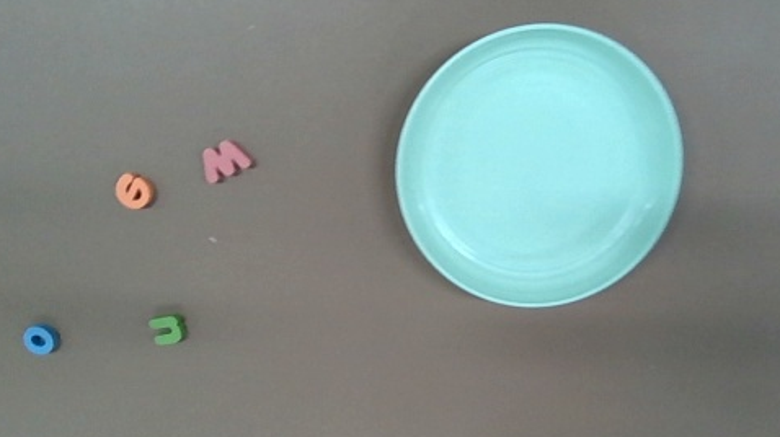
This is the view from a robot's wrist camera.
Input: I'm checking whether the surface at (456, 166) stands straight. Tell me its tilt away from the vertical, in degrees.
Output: Approx. 84 degrees.
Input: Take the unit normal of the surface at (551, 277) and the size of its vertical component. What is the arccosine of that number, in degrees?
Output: Approx. 32 degrees.
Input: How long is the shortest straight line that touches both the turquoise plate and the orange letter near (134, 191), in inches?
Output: Approx. 7.4 inches.
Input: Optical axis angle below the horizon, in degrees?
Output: Approx. 76 degrees.
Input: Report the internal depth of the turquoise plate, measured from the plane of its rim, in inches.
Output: Approx. 0.8 inches.
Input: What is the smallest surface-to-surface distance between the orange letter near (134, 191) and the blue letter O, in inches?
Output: Approx. 5.1 inches.
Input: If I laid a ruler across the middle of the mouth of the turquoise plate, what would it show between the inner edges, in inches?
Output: Approx. 7.4 inches.
